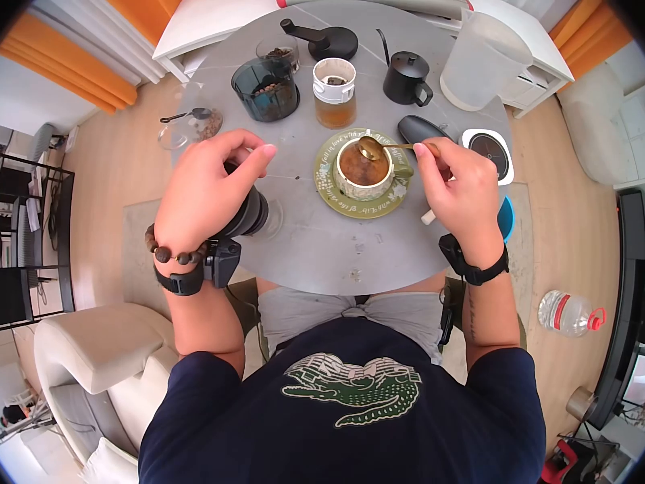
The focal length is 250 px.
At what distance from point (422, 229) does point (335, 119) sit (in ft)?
0.830

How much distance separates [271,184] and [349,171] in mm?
148

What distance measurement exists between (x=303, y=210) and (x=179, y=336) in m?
0.295

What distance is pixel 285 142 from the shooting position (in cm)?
44.4

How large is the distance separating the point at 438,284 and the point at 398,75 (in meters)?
0.493

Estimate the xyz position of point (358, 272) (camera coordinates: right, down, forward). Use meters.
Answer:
(0.063, 0.052, 0.427)

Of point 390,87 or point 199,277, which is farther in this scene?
point 390,87

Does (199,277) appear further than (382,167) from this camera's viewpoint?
No

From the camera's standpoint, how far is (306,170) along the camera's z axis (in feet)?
1.433

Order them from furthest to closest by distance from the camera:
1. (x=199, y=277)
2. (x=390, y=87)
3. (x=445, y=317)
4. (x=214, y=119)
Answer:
1. (x=445, y=317)
2. (x=214, y=119)
3. (x=390, y=87)
4. (x=199, y=277)

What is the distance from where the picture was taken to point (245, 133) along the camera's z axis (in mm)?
240

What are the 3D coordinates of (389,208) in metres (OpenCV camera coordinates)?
(0.111, -0.057, 0.400)

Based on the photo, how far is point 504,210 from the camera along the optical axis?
806mm

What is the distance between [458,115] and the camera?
41.8 cm

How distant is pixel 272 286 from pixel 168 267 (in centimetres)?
38.7

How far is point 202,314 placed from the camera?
26.9 centimetres

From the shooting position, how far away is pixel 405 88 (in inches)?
15.48

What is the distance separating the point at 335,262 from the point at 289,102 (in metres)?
0.317

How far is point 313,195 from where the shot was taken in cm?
43.9

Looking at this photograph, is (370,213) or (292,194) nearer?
(370,213)

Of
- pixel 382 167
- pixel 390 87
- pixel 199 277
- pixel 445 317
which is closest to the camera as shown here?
pixel 199 277

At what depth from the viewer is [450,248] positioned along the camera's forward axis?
31.1 cm

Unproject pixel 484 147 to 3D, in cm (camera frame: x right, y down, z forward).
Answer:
(31.0, -18.4, 37.4)
